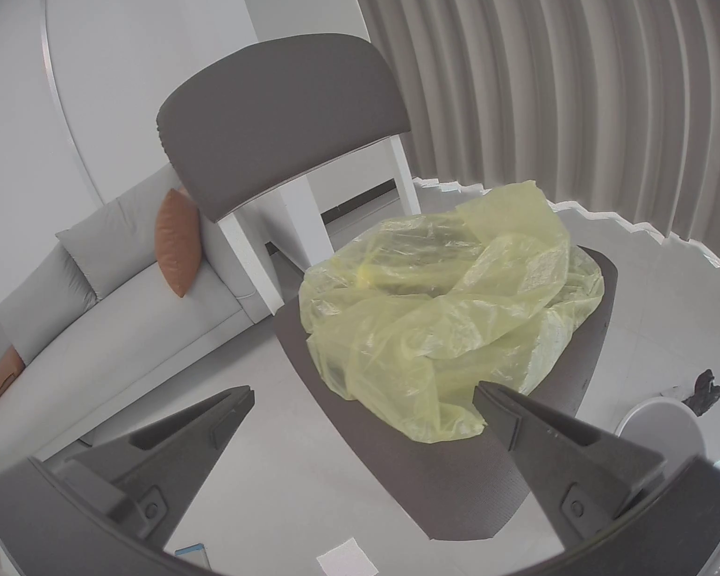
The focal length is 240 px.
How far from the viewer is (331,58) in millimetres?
279

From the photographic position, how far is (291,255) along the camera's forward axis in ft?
4.143

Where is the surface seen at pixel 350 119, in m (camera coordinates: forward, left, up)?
(0.327, 0.015, 0.263)

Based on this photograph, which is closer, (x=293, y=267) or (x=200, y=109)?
(x=200, y=109)

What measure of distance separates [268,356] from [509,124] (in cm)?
171.1

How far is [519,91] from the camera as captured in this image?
88.9 cm

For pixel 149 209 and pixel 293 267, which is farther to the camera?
pixel 293 267

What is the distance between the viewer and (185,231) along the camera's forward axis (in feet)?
1.962

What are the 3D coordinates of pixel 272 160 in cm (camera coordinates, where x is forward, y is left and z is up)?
(29.1, 11.9, 17.2)

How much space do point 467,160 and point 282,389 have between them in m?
1.703

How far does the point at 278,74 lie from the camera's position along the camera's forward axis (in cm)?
25.2

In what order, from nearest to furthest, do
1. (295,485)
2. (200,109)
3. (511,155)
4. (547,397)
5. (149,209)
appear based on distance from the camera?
(547,397) → (200,109) → (295,485) → (149,209) → (511,155)

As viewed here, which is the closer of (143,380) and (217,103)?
(217,103)

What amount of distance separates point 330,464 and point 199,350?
0.600 m

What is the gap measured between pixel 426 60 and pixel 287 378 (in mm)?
1936

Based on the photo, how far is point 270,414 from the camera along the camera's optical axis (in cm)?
70.6

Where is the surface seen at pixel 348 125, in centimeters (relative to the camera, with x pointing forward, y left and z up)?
(32.9, 1.8, 25.3)

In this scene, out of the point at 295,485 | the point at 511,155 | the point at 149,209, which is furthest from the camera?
the point at 511,155

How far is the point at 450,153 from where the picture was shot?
60.15 inches

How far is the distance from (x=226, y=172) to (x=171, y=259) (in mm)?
495

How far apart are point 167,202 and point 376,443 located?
0.717 m

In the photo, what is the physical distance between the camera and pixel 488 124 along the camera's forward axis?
1.155 metres

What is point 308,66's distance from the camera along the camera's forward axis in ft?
0.875
